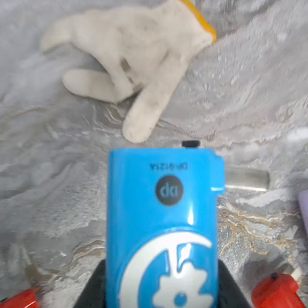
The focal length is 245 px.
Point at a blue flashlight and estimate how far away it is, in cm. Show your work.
Pixel: (162, 232)
Endpoints: (107, 256), (217, 258)
Size in the image = sqrt((217 - 107)^2 + (258 - 256)^2) = 110 px
True size: about 3.0 cm
Distance from the camera = focal length * true size / size in the image = 245 * 3.0 / 110 = 6.7 cm
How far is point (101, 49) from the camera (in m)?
0.237
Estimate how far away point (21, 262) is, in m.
0.217
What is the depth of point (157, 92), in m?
0.248
